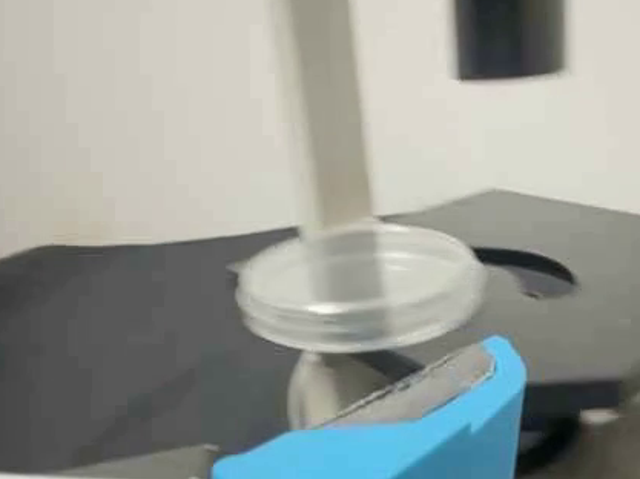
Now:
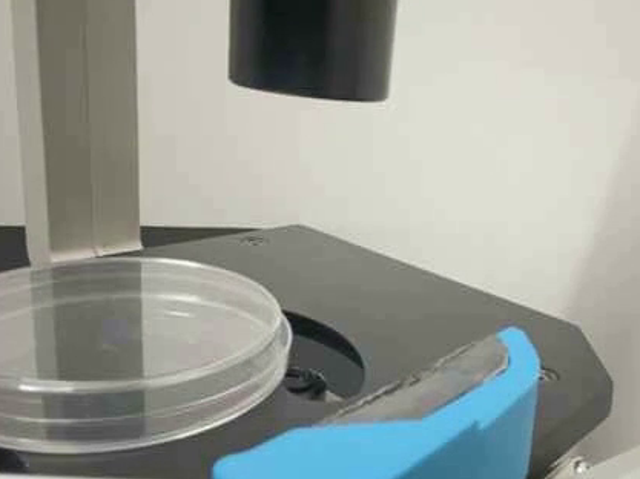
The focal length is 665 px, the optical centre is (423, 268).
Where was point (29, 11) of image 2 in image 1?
[286, 71]
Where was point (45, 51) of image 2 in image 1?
[297, 97]
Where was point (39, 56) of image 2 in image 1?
[293, 101]
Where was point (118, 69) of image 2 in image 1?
[342, 103]
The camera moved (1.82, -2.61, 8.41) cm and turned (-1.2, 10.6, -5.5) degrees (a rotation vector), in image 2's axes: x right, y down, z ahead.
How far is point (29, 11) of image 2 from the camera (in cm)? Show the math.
Same point in image 1: (286, 71)
Lens distortion: too large to triangulate
Depth by eye ≈ 24.2 cm
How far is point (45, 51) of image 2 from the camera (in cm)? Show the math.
Same point in image 1: (297, 97)
Lens distortion: too large to triangulate
Depth by eye ≈ 24.6 cm
